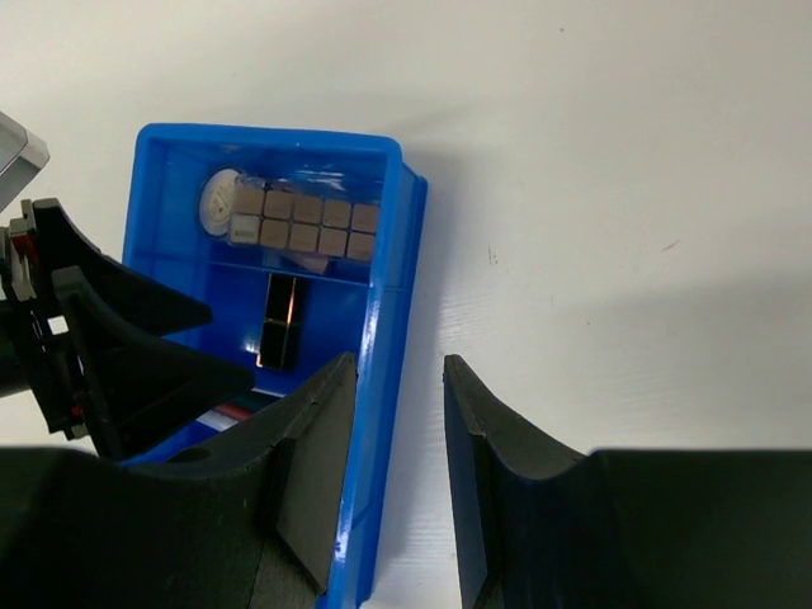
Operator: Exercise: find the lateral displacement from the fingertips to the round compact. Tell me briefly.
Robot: Maybe 15.0 cm to the left.
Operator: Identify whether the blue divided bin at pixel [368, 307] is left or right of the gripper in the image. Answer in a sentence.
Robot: For the blue divided bin, it's left.
